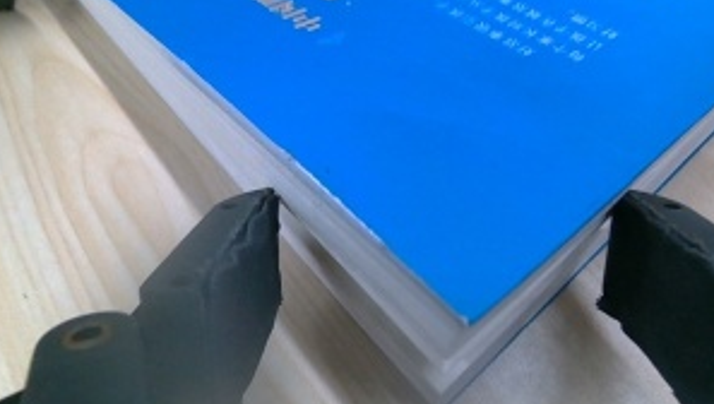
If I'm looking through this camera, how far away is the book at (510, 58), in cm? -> about 8.9 cm
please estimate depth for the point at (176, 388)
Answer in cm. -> about 6.9 cm
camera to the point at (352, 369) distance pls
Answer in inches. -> about 4.4 in
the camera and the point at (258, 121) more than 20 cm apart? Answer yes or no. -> no
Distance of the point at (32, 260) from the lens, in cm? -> about 13.2 cm
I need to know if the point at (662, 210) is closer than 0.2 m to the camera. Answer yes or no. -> yes
